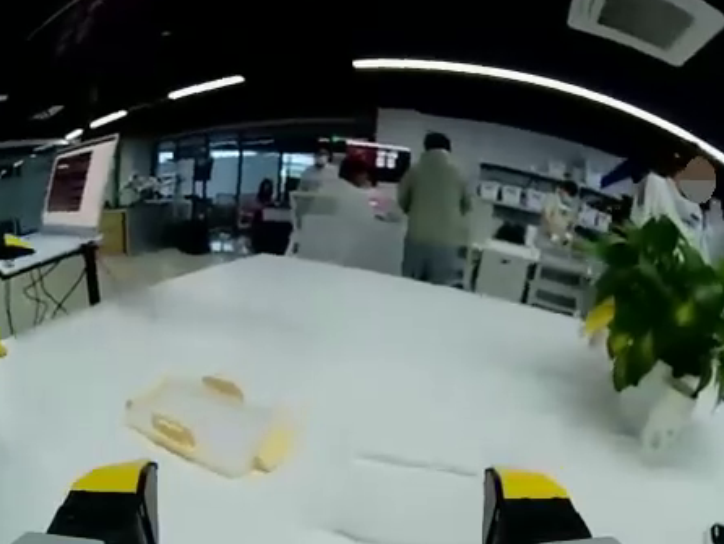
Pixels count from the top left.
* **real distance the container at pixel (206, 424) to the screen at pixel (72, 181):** 77.2 centimeters
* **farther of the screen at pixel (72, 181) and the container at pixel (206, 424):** the screen
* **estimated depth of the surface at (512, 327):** 78.8 centimeters
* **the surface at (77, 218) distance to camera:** 61.1 centimeters
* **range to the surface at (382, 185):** 342.7 centimeters
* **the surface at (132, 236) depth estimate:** 442.2 centimeters
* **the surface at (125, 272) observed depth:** 349.4 centimeters
